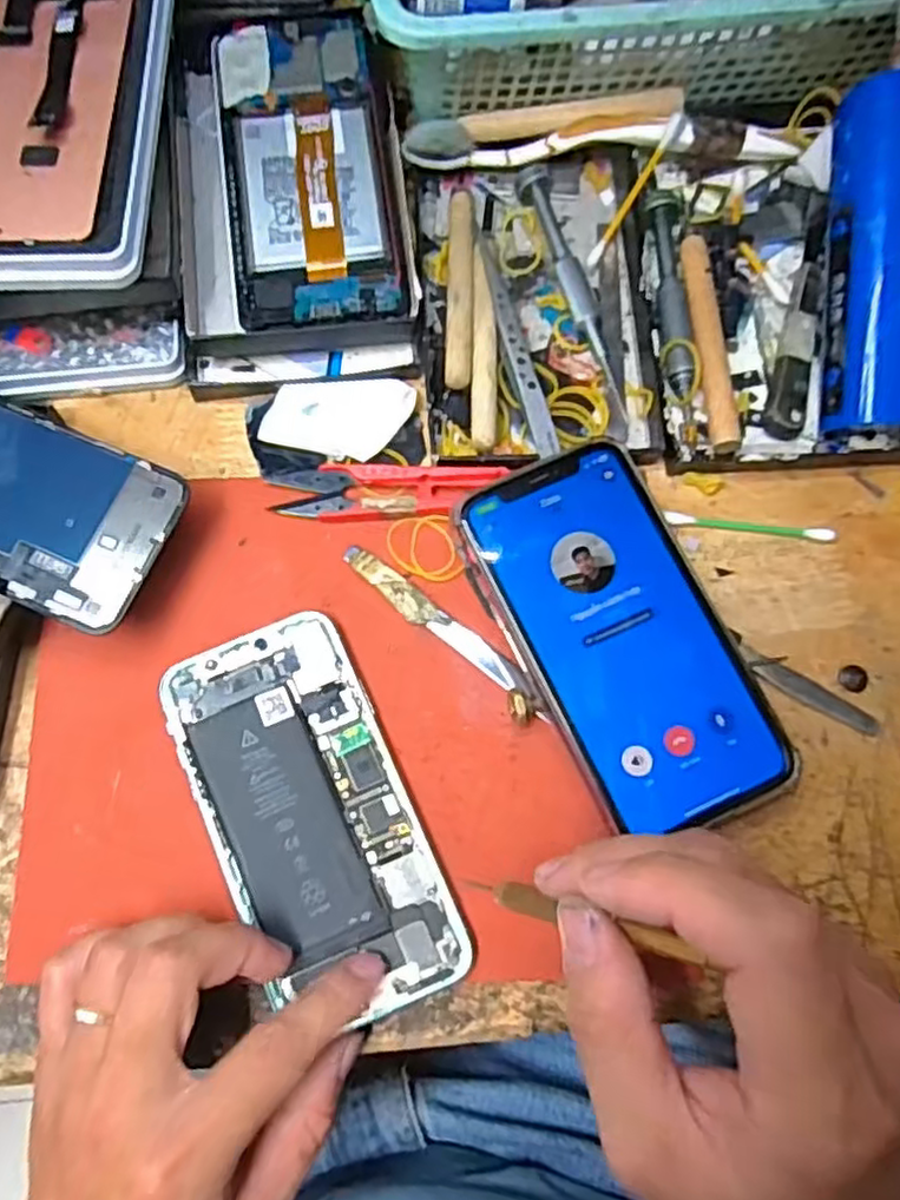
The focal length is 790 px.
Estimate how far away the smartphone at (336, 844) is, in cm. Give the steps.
Edges: (231, 640), (390, 1016)
Actual span parallel to the image plane: about 15.5 cm
Apparent span = sqrt((390 - 231)^2 + (1016 - 640)^2) = 408 px
Depth = focal length * actual span / apparent span = 790 * 15.5 / 408 = 30.0 cm
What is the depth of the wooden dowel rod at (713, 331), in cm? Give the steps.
Edges: (691, 232), (729, 455)
Actual span parallel to the image plane: about 9.7 cm
Apparent span = sqrt((729 - 691)^2 + (455 - 232)^2) = 226 px
Depth = focal length * actual span / apparent span = 790 * 9.7 / 226 = 33.9 cm
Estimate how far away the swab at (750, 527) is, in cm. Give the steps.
Edges: (663, 519), (837, 537)
Actual span parallel to the image plane: about 7.3 cm
Apparent span = sqrt((837 - 663)^2 + (537 - 519)^2) = 175 px
Depth = focal length * actual span / apparent span = 790 * 7.3 / 175 = 33.0 cm
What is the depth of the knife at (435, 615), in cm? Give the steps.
Edges: (345, 552), (529, 695)
Actual span parallel to the image plane: about 9.4 cm
Apparent span = sqrt((529 - 345)^2 + (695 - 552)^2) = 233 px
Depth = focal length * actual span / apparent span = 790 * 9.4 / 233 = 31.9 cm
